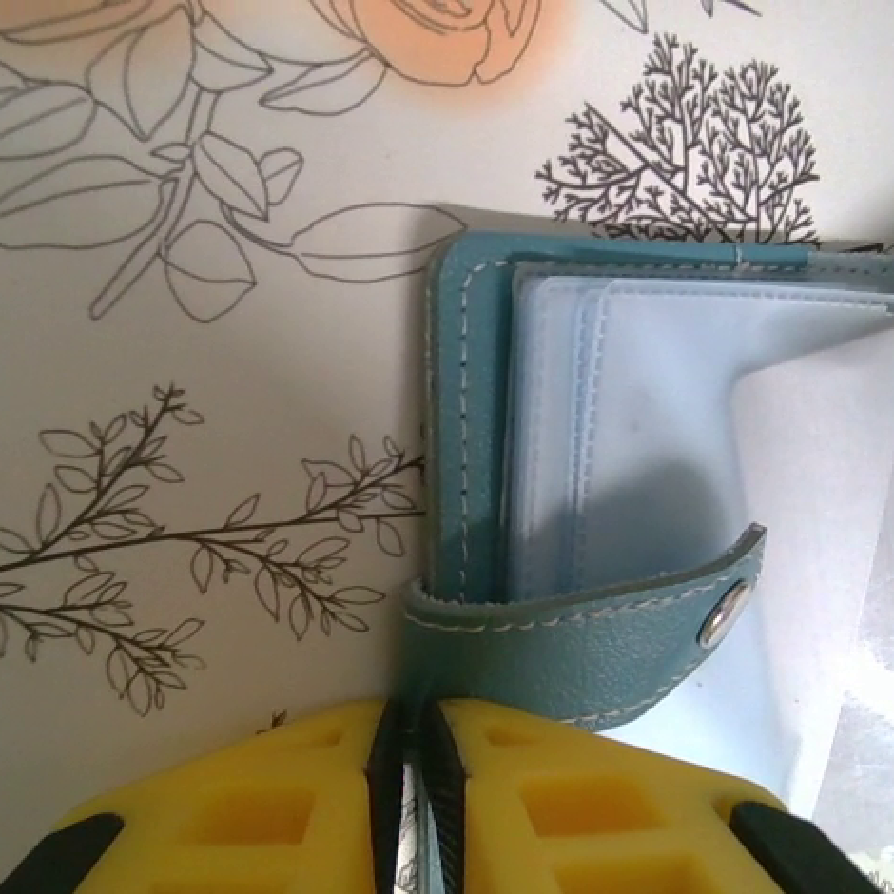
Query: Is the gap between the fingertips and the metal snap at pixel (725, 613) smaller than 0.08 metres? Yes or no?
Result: Yes.
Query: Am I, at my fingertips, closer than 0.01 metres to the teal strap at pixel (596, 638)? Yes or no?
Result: No.
